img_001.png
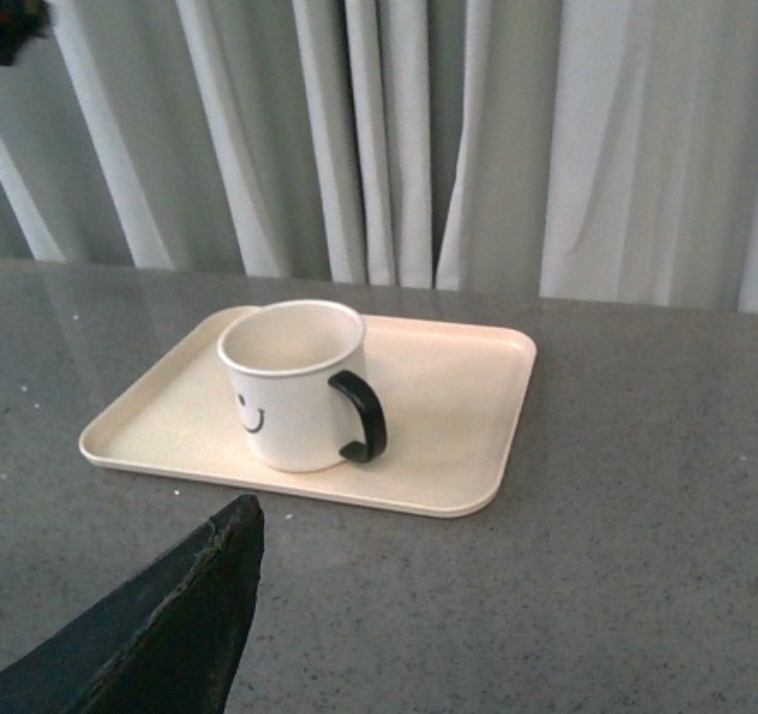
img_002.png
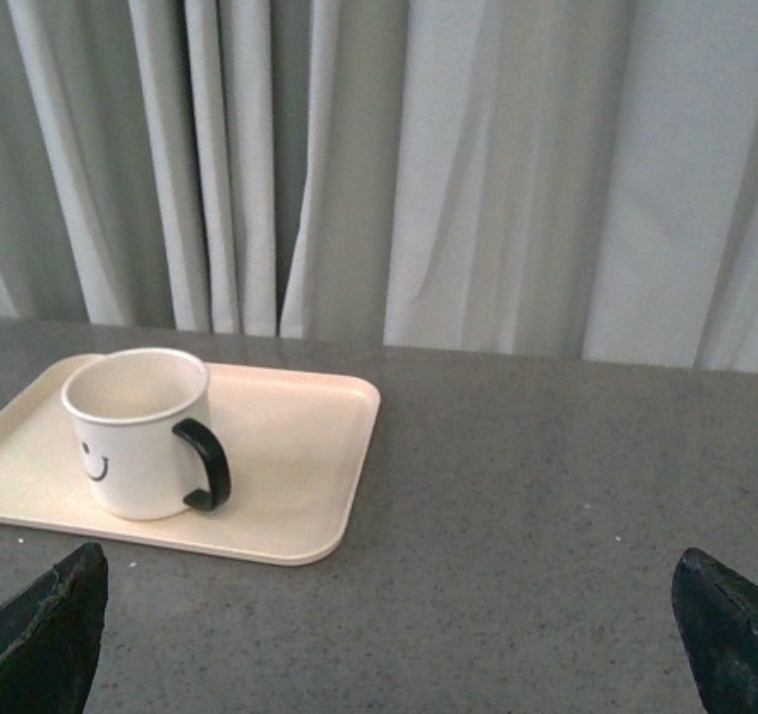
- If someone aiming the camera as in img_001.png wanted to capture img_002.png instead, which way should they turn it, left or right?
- Right.
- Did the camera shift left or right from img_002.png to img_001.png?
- Left.
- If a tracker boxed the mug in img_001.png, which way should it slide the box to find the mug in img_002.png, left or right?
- Left.
